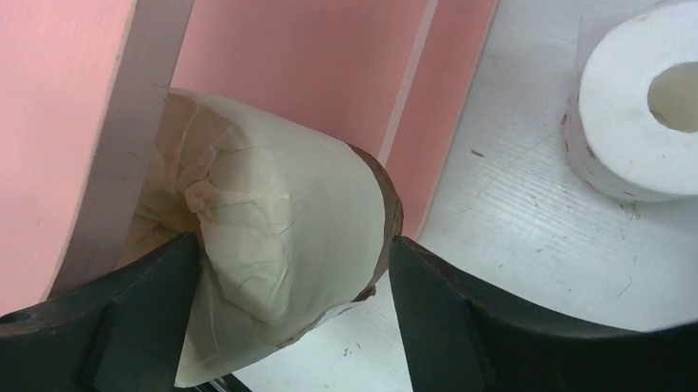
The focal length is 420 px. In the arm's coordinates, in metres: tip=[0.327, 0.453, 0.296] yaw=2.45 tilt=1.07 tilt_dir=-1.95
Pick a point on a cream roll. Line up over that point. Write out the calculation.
Cream roll: pixel (281, 238)
Where the gripper would land: (292, 240)
Offset right in the image ≈ 0.011 m (measured in the arm's xy plane; from this camera angle, the point appears left of the landing spot)
Offset up in the image ≈ 0.001 m
Image right, in the arm's axes = (cos(yaw), sin(yaw)) = (cos(2.45), sin(2.45)) = (-0.770, 0.638)
Image up, in the arm's axes = (-sin(yaw), cos(yaw)) = (-0.638, -0.770)
Move = offset right * image right + offset up * image up = 0.011 * (-0.770, 0.638) + 0.001 * (-0.638, -0.770) = (-0.009, 0.006) m
Goal = tip + move = (0.327, 0.453) + (-0.009, 0.006) = (0.318, 0.459) m
Distance to move = sqrt((-0.009)^2 + 0.006^2) = 0.011 m
Lined up before the move (within 0.02 m)? 0.011 < 0.02, so yes
